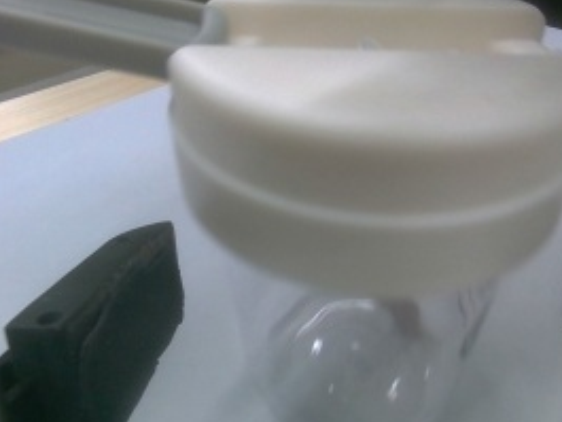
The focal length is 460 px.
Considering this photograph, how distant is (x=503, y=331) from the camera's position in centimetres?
16.6

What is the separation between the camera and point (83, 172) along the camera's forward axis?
25.8 centimetres

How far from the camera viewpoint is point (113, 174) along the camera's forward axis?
25.5 cm

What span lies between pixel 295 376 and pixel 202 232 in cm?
8.7

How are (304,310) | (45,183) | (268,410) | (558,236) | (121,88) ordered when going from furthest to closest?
(121,88) → (45,183) → (558,236) → (304,310) → (268,410)

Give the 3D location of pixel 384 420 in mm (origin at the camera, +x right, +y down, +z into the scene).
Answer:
(33, 67, 144)

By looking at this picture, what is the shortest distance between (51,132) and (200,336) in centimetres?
18.4

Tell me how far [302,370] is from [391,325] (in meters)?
0.04

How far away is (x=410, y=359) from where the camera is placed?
160mm

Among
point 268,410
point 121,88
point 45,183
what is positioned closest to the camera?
point 268,410

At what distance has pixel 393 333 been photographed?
0.554 ft

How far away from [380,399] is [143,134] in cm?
20.9

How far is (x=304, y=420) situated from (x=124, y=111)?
236 millimetres

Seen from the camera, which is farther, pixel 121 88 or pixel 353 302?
pixel 121 88

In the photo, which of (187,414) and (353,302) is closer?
(187,414)

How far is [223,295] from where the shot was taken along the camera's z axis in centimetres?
18.8

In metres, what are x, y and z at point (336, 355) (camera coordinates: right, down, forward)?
(0.020, 0.052, 0.163)

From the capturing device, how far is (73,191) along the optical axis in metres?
0.24

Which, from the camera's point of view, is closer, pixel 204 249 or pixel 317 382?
pixel 317 382

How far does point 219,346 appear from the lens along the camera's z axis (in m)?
0.17

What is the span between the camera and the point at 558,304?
174 millimetres

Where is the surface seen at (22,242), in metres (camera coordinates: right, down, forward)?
(-0.114, 0.014, 0.217)

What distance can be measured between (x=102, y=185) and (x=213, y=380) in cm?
13.3
